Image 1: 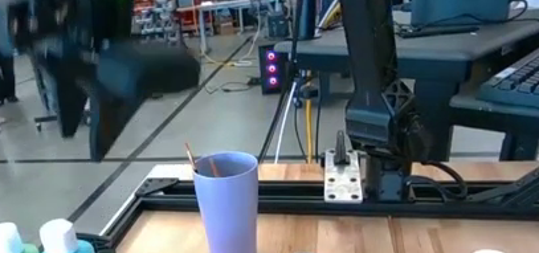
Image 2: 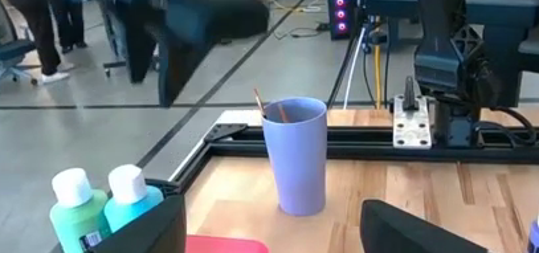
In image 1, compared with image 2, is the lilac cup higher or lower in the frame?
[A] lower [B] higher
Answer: [A]
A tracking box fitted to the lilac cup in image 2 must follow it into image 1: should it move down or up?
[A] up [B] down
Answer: [B]
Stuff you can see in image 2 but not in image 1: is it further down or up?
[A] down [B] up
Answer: [A]
